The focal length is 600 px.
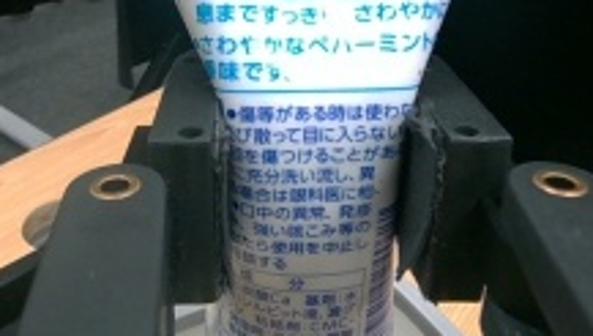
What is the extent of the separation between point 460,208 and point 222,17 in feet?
0.14

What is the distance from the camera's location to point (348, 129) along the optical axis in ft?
0.29

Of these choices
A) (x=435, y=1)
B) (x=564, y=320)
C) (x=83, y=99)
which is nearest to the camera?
(x=564, y=320)

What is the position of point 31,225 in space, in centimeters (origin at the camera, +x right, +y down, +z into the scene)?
(-16.6, 3.6, 36.6)

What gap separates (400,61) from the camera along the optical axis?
8.7cm

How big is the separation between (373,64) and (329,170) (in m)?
0.02

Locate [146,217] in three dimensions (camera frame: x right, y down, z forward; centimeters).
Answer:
(-1.8, 0.6, 7.0)

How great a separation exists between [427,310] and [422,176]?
115mm

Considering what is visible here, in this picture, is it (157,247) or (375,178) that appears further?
(375,178)

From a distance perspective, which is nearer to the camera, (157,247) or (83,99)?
(157,247)

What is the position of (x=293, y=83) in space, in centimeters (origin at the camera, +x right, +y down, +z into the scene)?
(0.0, -1.2, 8.6)

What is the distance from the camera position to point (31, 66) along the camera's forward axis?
5.989 ft

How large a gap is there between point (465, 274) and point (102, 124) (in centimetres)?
41.8

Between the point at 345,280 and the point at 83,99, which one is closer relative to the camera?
the point at 345,280

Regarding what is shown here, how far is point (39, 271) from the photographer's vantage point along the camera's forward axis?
61 millimetres

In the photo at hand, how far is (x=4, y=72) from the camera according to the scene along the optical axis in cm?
179.0

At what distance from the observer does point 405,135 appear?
94mm

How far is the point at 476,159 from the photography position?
0.08 metres

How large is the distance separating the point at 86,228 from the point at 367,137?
0.141 ft

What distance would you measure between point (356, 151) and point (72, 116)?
1660 millimetres

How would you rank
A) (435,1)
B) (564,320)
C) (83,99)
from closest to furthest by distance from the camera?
1. (564,320)
2. (435,1)
3. (83,99)

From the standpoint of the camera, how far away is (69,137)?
1.459 feet

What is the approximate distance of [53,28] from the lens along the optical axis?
2082 mm
